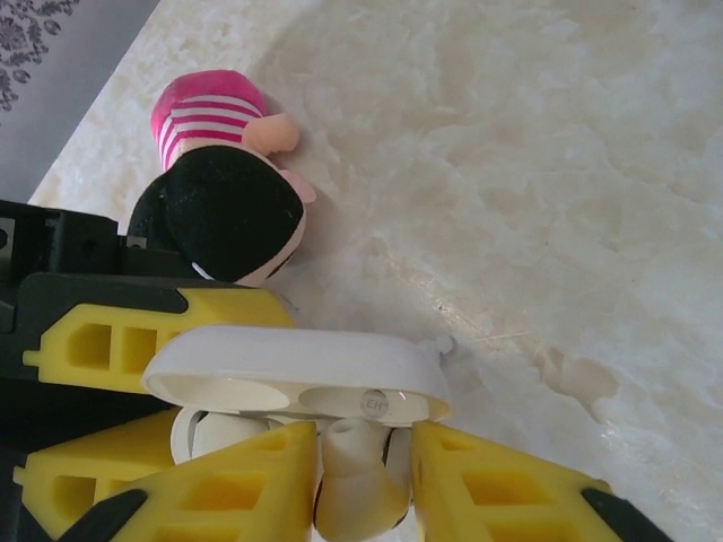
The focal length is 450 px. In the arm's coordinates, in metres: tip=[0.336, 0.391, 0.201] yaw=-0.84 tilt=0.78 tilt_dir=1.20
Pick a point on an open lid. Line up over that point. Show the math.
Open lid: at (296, 364)
Where the gripper would land: (364, 443)
Error right in the picture: about -0.004 m
Error up in the picture: about 0.015 m
Picture right, in the arm's axes = (cos(yaw), sin(yaw)) = (cos(-0.84), sin(-0.84)) = (0.667, -0.745)
Picture up, in the arm's axes = (-sin(yaw), cos(yaw)) = (0.745, 0.667)
Move = error right * picture right + error up * picture up = -0.004 * (0.667, -0.745) + 0.015 * (0.745, 0.667) = (0.009, 0.013) m
Target = tip + move = (0.336, 0.391) + (0.009, 0.013) = (0.345, 0.404) m
Distance to move = sqrt(0.009^2 + 0.013^2) = 0.016 m
Lined up before the move (within 0.02 m)? 0.016 < 0.02, so yes
